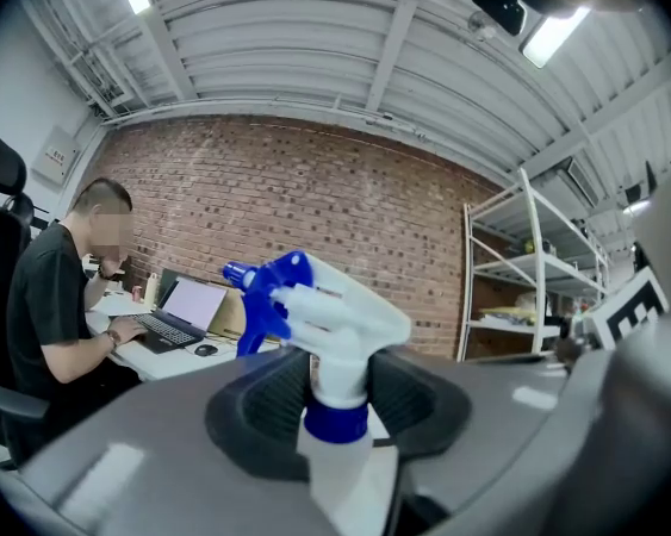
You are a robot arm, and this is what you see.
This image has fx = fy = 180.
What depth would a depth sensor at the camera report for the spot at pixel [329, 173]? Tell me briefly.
The distance between the lens and the spot at pixel [329, 173] is 123.2cm.

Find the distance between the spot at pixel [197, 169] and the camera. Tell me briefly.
The camera sees the spot at pixel [197, 169] at a depth of 109.4cm.

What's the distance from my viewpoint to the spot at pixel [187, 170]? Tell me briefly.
In camera coordinates, the spot at pixel [187, 170] has a depth of 108.1cm.

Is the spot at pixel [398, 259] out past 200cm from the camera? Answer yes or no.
no

